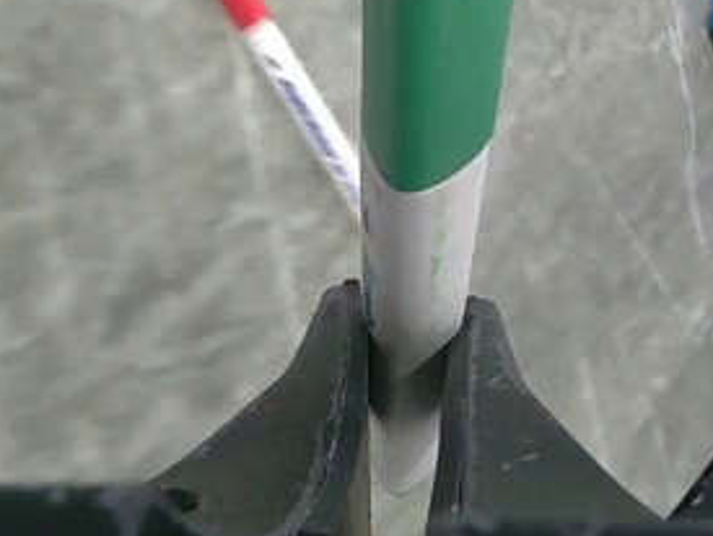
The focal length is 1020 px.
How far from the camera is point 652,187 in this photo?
1.502 feet

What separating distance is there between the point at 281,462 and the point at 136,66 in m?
0.28

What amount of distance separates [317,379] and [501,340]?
2.4cm

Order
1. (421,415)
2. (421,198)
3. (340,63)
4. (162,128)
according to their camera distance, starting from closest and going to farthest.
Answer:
(421,198) < (421,415) < (162,128) < (340,63)

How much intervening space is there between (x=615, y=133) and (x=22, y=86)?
0.832 ft

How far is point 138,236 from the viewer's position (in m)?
0.34

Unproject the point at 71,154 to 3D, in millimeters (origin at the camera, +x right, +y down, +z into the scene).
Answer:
(-89, -37, 331)

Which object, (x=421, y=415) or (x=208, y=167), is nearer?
(x=421, y=415)

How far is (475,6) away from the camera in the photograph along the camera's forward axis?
0.09 m

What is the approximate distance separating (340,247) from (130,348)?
8.4cm

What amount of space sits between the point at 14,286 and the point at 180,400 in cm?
6.4

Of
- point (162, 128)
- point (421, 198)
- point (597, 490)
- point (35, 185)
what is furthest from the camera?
point (162, 128)

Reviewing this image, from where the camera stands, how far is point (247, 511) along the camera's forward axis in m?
0.08

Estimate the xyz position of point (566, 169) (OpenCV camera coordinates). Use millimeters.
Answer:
(91, -43, 433)

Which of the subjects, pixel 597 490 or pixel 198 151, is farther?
pixel 198 151

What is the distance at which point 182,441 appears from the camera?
0.34 meters

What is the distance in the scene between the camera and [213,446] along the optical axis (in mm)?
94

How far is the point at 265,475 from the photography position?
8.5 centimetres

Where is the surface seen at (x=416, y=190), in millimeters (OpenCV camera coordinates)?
(6, -8, 102)

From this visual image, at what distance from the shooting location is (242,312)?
0.35 m

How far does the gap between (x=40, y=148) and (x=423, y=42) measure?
0.855 feet

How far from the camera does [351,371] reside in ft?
0.37

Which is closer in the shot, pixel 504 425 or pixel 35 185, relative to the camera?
pixel 504 425
